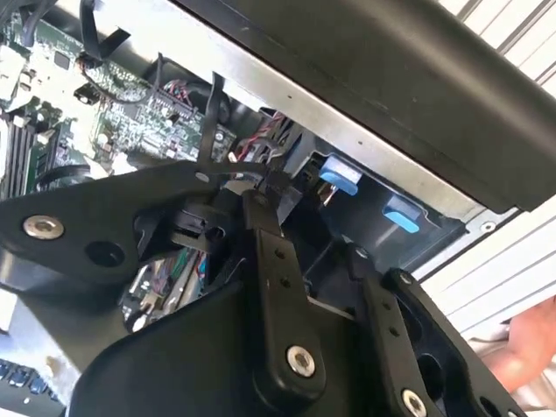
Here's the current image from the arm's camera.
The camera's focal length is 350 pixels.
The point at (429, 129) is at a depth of 11.0 cm.
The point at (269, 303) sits 7.3 cm from the camera.
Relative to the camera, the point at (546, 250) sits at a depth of 35.2 cm.
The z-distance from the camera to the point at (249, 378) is 6.5 cm.
